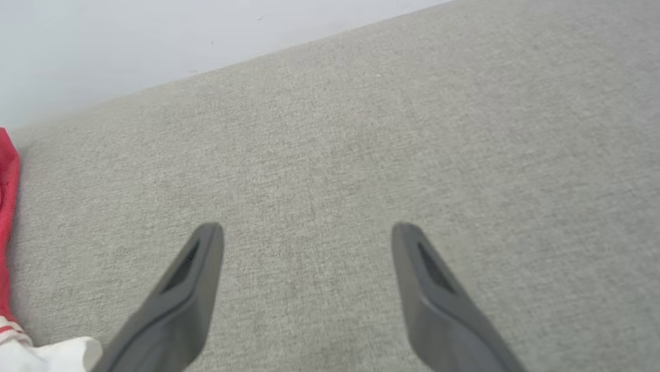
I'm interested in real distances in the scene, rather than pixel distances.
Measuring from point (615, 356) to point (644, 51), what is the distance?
0.676 feet

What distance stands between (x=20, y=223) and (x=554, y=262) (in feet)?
0.986

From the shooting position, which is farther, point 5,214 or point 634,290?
point 5,214

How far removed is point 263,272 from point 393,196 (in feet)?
0.238

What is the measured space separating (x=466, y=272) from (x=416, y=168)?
67 millimetres

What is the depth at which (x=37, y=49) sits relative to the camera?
1.693ft

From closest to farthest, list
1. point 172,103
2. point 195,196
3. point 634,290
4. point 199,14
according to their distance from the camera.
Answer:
point 634,290 < point 195,196 < point 172,103 < point 199,14

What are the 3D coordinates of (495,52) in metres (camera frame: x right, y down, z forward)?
(0.109, -0.088, 0.293)

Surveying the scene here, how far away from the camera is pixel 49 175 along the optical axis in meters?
0.297

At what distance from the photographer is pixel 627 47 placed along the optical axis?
0.269 m

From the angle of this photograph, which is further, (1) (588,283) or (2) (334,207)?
(2) (334,207)

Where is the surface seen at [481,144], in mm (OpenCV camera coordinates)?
(78, -21, 227)

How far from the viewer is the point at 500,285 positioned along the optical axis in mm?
167

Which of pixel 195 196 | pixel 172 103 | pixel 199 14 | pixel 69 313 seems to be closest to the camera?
pixel 69 313

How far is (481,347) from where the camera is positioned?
2.92 inches

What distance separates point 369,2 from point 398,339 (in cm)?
47.1

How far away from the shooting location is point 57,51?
0.521 m

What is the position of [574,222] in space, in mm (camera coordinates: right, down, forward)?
(102, 15, 183)

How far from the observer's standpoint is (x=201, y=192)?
0.240m

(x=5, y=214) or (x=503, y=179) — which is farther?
(x=5, y=214)

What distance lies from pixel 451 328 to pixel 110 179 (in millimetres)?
259

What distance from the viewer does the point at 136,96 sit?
39.0cm

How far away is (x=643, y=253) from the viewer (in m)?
0.167
